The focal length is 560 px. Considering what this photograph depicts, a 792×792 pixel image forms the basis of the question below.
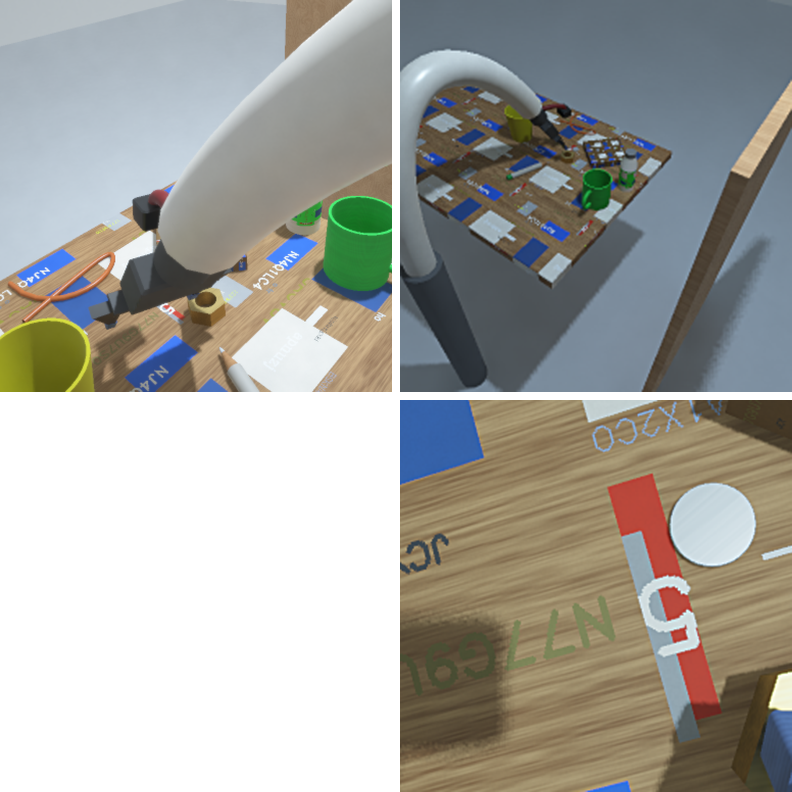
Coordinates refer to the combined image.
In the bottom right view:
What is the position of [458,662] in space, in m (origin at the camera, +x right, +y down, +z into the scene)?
(-0.033, 0.016, 0.136)

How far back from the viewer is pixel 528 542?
5.46 inches

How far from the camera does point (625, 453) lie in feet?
0.457

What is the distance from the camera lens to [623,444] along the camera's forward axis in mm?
140

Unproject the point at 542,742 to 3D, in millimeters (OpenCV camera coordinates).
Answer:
(-13, 35, 132)

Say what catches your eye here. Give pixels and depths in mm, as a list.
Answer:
- coin (712, 525): 133 mm

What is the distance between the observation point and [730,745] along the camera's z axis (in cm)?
12.7

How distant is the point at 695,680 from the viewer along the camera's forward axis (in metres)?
0.130

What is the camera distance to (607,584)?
0.135m

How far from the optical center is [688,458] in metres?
0.137

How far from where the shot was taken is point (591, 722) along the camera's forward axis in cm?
13.1
